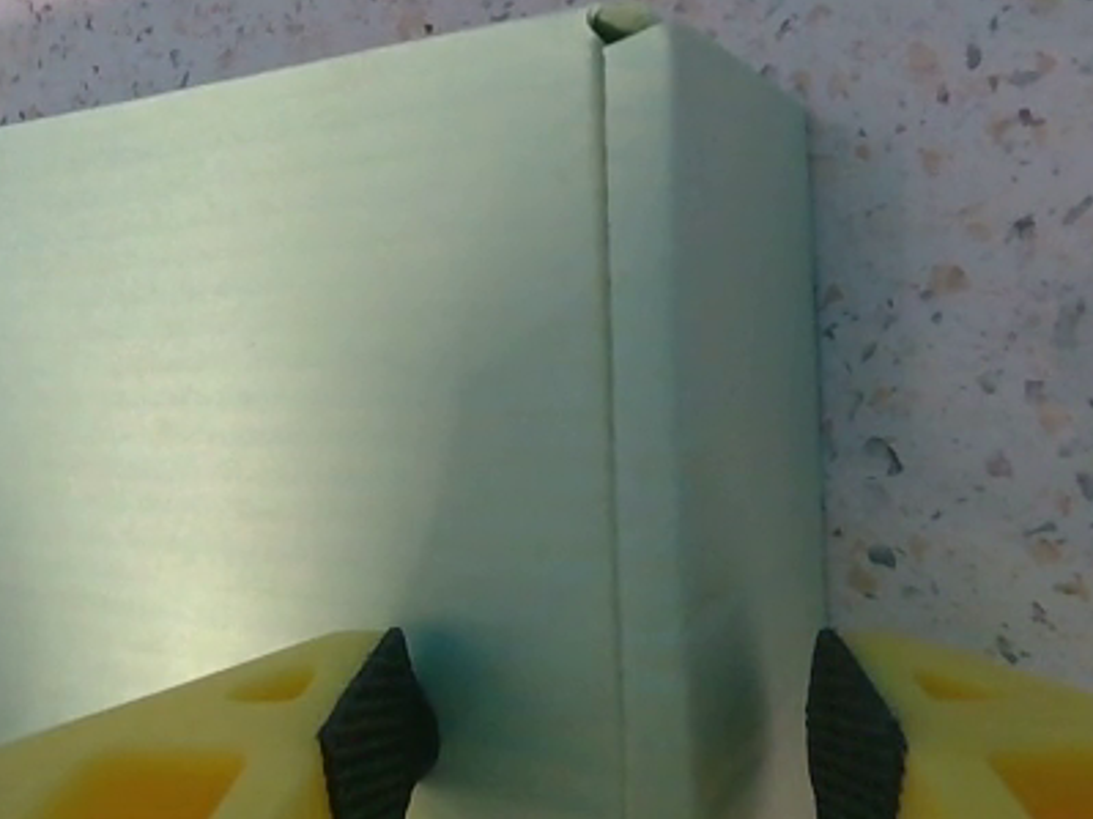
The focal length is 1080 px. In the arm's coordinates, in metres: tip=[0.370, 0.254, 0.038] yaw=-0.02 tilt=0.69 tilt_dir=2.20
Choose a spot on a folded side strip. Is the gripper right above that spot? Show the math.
Folded side strip: at (708, 442)
Going straight down, the gripper lands at: (611, 686)
Gap right in the picture ≈ 0.010 m
Gap up in the picture ≈ 0.021 m
Picture right, in the arm's axes = (cos(yaw), sin(yaw)) = (cos(-0.02), sin(-0.02)) = (1.000, -0.020)
Picture up, in the arm's axes = (-sin(yaw), cos(yaw)) = (0.020, 1.000)
Move = gap right · picture right + gap up · picture up = 0.010 · (1.000, -0.020) + 0.021 · (0.020, 1.000) = (0.010, 0.021) m
Goal = tip + move = (0.370, 0.254) + (0.010, 0.021) = (0.380, 0.275) m
Length of the move = √(0.010² + 0.021²) = 0.023 m
Lined up (within 0.02 m)? 0.023 ≥ 0.02, so no
